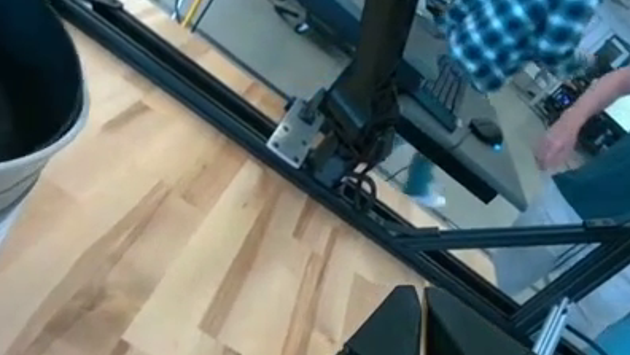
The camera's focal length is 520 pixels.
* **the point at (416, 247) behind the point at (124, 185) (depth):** 188mm
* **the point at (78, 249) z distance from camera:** 413mm
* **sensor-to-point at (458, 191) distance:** 995mm
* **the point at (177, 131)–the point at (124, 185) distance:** 126mm
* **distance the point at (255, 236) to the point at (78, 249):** 181mm
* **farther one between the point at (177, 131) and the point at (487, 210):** the point at (487, 210)
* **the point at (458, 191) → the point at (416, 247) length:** 354mm
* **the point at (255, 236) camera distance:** 549mm
